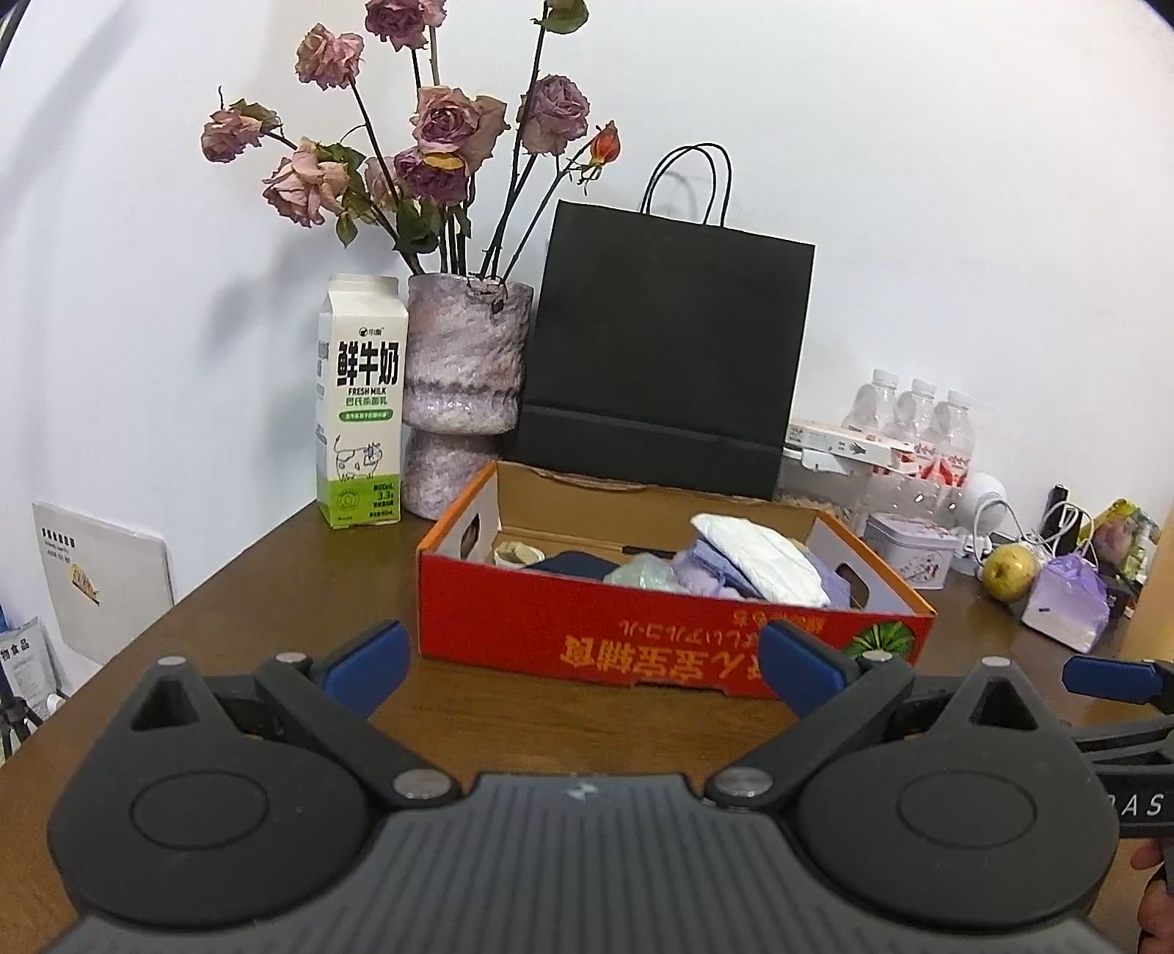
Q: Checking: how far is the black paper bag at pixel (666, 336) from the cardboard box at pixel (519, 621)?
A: 0.309m
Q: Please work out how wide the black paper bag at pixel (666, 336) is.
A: 0.252m
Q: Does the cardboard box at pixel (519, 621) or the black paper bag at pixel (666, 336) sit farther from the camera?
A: The black paper bag
